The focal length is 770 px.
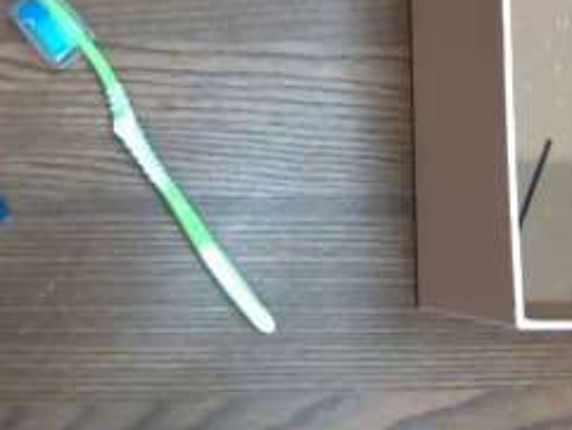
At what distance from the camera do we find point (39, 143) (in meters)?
0.342

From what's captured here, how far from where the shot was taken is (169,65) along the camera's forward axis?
13.95 inches

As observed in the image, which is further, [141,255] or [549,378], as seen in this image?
[549,378]

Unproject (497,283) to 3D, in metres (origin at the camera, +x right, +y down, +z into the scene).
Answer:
(0.075, 0.024, 0.283)

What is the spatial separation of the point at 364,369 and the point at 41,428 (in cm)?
14.6

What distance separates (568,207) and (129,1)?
23.4 centimetres

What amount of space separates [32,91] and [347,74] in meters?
0.148

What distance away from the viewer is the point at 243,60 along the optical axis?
36.0 cm

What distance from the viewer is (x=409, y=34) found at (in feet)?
1.230

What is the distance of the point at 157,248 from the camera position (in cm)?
34.9

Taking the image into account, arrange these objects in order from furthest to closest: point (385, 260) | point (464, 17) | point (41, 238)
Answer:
point (385, 260) > point (41, 238) > point (464, 17)

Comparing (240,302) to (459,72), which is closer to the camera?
(459,72)

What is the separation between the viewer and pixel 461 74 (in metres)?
0.312

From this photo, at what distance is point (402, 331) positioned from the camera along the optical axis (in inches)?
14.45

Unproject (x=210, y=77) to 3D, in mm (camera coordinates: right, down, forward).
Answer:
(-36, -65, 357)

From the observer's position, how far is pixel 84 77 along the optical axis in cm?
34.7

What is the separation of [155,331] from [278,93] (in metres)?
0.123

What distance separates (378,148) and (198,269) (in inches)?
4.04

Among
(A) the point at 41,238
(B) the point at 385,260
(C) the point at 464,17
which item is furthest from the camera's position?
(B) the point at 385,260

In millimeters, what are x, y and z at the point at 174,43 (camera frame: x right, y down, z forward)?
(-53, -80, 355)

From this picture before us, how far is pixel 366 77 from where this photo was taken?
1.214 feet

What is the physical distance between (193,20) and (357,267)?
0.456 feet

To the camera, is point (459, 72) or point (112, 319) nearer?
point (459, 72)
